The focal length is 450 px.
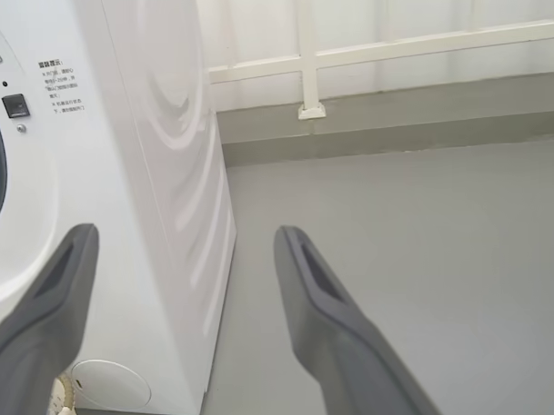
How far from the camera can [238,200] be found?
1084mm

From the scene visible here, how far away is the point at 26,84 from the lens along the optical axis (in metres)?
0.361

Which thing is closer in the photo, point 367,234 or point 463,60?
point 367,234

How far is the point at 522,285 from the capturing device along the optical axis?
30.65 inches

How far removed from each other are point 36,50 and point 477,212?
0.848 meters

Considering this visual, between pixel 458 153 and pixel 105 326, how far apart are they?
0.947 metres

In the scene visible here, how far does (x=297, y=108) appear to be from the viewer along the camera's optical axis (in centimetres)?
134.3

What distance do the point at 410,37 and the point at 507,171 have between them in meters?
0.406

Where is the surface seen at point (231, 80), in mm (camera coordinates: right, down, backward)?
(-132, -367, -1294)

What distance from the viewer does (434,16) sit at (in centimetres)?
118.7

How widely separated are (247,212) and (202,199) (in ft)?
1.225

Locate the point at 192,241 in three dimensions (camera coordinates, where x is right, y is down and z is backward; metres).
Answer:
(-0.113, 0.046, -0.591)

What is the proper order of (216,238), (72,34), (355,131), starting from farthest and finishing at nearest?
(355,131)
(216,238)
(72,34)

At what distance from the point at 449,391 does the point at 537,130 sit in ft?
2.497

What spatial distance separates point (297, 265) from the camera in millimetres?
95

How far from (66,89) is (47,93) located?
0.063 ft

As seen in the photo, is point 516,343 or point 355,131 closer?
point 516,343

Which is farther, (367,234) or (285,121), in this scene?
(285,121)

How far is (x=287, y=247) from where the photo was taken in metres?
0.102

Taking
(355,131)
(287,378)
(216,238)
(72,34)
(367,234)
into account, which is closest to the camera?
(72,34)

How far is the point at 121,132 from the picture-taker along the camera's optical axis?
380 millimetres

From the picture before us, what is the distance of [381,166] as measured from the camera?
1149 mm

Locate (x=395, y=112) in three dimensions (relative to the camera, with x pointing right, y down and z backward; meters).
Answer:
(0.294, -0.246, -1.249)
